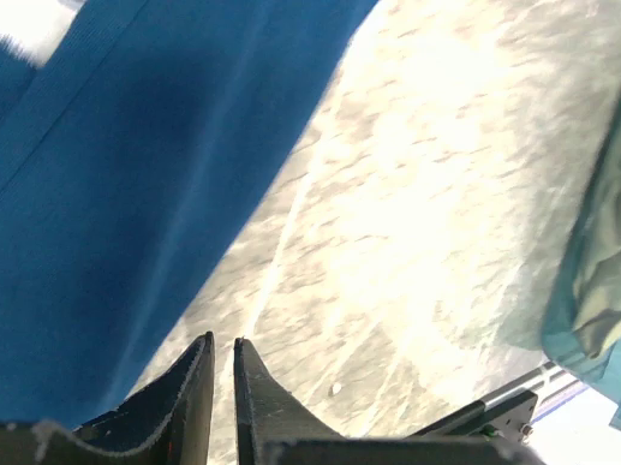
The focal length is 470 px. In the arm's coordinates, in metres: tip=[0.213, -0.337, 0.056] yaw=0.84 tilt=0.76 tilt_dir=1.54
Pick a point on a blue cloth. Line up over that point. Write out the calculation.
Blue cloth: at (49, 209)
Spot straight below the gripper: (166, 302)
Gap right in the picture ≈ -0.037 m
Gap up in the picture ≈ 0.041 m
Picture right, in the arm's axes = (cos(yaw), sin(yaw)) = (cos(0.84), sin(0.84)) = (0.667, 0.745)
Picture up, in the arm's axes = (-sin(yaw), cos(yaw)) = (-0.745, 0.667)
Move = gap right × picture right + gap up × picture up = -0.037 × (0.667, 0.745) + 0.041 × (-0.745, 0.667) = (-0.055, 0.000) m
Target = tip + move = (0.213, -0.337) + (-0.055, 0.000) = (0.158, -0.337) m
Distance to move = √((-0.055)² + 0.000²) = 0.055 m
Already lined up (within 0.02 m)? 0.055 ≥ 0.02, so no
